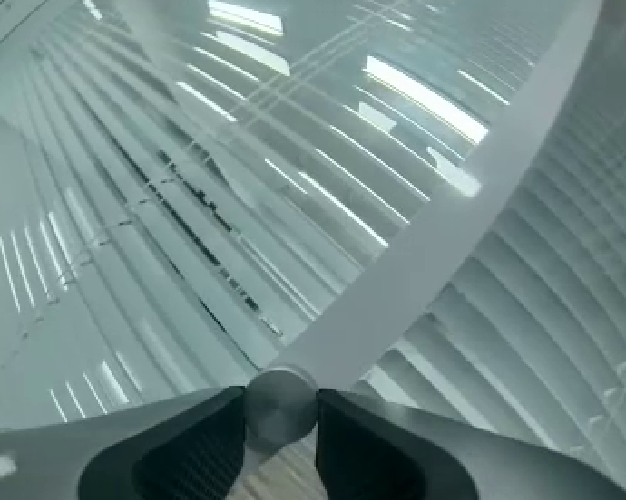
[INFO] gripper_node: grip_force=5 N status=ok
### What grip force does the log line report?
5 N

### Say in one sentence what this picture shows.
A gripper holds a round, silvery piece in front of a glossy surface with slatted lines and bright reflections.

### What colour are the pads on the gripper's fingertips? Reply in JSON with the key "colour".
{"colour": "black"}

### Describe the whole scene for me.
Two gripper fingers with dark pads come in from the bottom and close around a round metallic piece. Behind it is a shiny, pale surface covered in slatted lines and bright streaks of light. A smooth grey band curves from the round piece up to the top right, with more slats beyond it.

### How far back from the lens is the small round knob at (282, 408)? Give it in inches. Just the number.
3.8

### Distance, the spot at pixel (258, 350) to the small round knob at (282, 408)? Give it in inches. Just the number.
1.7

